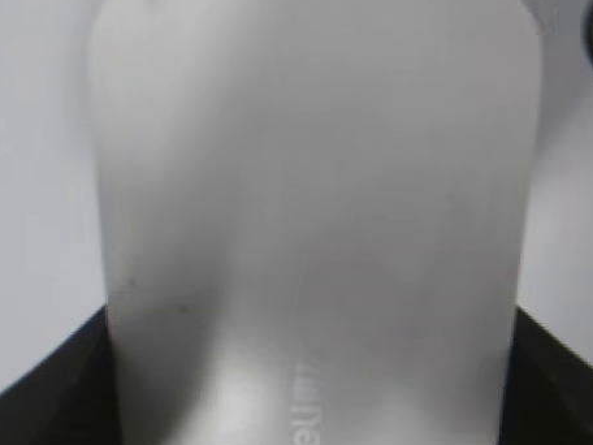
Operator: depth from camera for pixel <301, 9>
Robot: About 8.4 cm.
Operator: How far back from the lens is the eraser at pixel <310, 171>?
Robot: Its depth is about 9.1 cm.
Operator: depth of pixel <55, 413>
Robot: Depth: 8.1 cm.
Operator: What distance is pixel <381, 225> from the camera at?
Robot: It's roughly 9.3 cm from the lens.
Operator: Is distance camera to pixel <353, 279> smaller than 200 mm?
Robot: yes
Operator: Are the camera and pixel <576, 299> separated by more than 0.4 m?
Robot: no
